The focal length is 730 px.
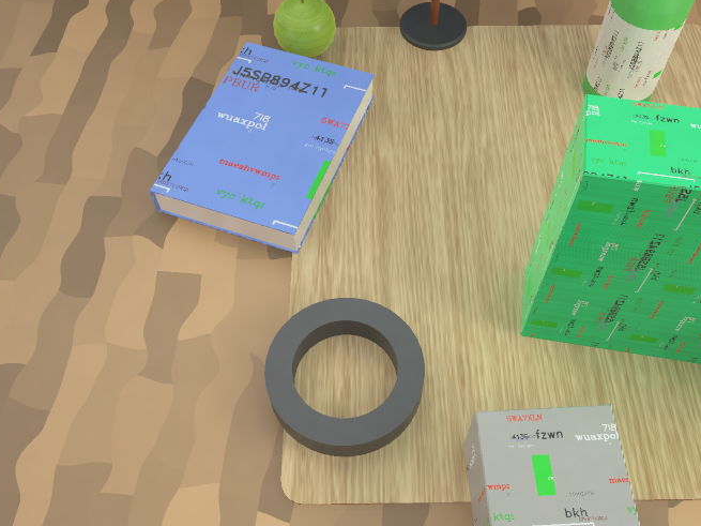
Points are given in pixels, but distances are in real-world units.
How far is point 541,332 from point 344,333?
15.0cm

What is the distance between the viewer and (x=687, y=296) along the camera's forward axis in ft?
1.555

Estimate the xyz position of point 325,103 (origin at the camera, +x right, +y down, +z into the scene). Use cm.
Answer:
(-2.2, -14.3, 65.7)

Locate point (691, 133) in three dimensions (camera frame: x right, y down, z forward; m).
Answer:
(0.193, -0.073, 0.410)

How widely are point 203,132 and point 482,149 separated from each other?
248mm

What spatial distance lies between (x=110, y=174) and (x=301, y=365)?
259mm

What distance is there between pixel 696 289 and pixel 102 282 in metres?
0.444

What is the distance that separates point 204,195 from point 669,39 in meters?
0.410

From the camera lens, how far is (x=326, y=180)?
632mm

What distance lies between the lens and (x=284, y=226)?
1.924 ft

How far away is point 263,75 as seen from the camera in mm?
677

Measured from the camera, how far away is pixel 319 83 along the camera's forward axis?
0.671 meters

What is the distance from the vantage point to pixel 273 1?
2.558ft

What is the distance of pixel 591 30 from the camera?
2.440ft

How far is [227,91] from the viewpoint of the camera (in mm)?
667

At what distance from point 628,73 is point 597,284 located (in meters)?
0.255

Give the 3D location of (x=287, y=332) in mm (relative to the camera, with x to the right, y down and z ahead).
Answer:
(-46, 51, 542)

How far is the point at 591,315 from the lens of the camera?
0.517 m
